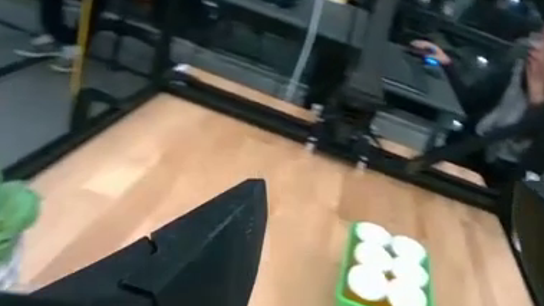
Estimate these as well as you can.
gripper tip distance to the white cap at pixel (369, 280):
0.445 m.
